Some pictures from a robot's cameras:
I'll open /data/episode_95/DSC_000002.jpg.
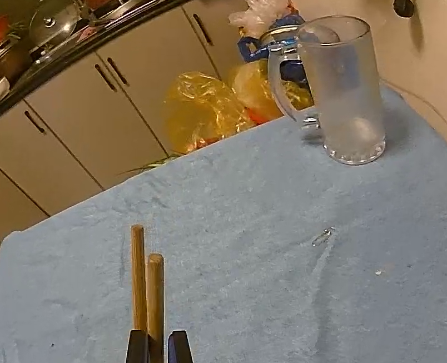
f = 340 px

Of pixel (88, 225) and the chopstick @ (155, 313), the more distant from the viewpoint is pixel (88, 225).
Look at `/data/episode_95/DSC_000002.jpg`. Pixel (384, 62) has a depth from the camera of 66 cm.
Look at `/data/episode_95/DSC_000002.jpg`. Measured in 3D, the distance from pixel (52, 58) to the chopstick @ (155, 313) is 149 cm.
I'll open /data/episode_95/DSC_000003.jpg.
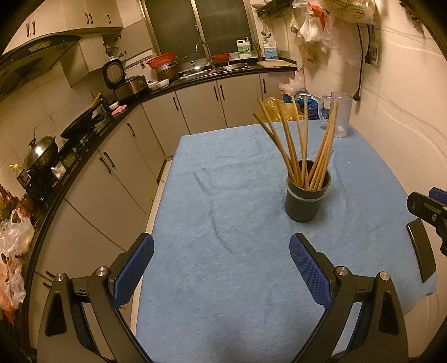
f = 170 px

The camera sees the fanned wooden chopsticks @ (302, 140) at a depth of 29 cm.
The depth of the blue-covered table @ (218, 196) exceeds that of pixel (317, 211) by 11 cm.
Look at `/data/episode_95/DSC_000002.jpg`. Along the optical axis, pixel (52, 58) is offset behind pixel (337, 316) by 103 cm.
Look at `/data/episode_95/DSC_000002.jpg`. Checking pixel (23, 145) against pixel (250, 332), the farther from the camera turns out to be pixel (23, 145).
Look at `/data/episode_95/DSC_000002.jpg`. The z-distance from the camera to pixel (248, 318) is 29 cm.
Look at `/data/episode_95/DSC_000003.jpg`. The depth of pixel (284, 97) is 100 cm.
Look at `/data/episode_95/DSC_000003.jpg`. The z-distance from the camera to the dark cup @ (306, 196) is 26 cm.
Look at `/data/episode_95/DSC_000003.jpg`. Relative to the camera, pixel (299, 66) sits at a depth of 104 cm.
